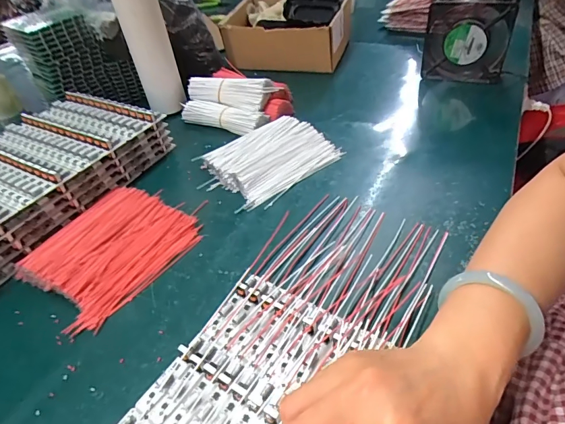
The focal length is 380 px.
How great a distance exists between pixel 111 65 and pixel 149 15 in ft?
0.414

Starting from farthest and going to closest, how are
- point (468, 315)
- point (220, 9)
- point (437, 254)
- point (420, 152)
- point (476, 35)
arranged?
point (220, 9) → point (476, 35) → point (420, 152) → point (437, 254) → point (468, 315)

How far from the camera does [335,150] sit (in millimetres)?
523

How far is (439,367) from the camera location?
22.7 cm

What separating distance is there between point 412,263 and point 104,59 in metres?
0.556

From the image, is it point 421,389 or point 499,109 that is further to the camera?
point 499,109

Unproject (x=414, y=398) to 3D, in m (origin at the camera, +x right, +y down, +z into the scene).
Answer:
(0.069, 0.097, 0.200)

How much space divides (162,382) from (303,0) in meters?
0.678

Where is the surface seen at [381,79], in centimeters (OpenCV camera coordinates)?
(17.2, -23.1, 66.6)

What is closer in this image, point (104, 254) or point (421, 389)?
point (421, 389)

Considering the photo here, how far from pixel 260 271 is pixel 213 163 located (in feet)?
0.612

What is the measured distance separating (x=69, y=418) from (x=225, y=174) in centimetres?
29.6

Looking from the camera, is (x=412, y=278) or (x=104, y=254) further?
(x=104, y=254)

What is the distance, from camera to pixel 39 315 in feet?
1.198

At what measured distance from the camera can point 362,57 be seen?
714mm

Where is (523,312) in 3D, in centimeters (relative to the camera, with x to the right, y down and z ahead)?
(16.4, 6.9, 26.1)

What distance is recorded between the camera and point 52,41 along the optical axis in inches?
21.93

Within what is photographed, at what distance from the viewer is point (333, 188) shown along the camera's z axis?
462 mm

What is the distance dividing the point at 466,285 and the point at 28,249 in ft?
1.415

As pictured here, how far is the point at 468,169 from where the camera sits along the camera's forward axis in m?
0.468

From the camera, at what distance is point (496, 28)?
1.881 feet

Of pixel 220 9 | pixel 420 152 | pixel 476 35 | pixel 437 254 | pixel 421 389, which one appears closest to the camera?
pixel 421 389

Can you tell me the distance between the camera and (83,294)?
0.369m
